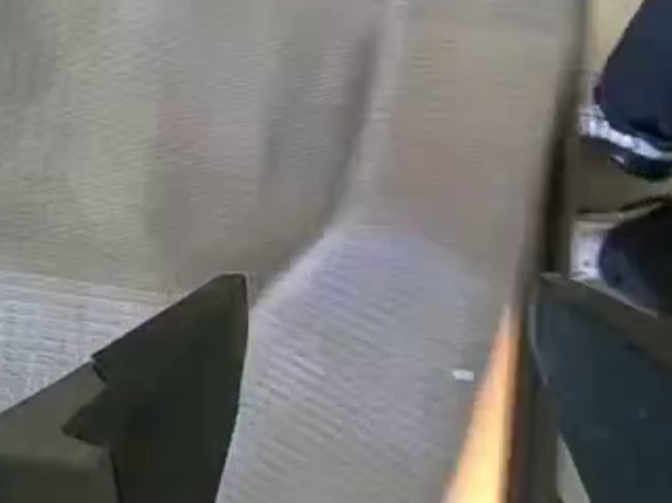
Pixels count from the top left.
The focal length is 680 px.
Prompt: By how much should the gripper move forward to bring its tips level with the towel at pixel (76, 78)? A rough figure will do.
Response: 0.09 meters

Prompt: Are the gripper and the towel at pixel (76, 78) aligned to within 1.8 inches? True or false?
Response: False

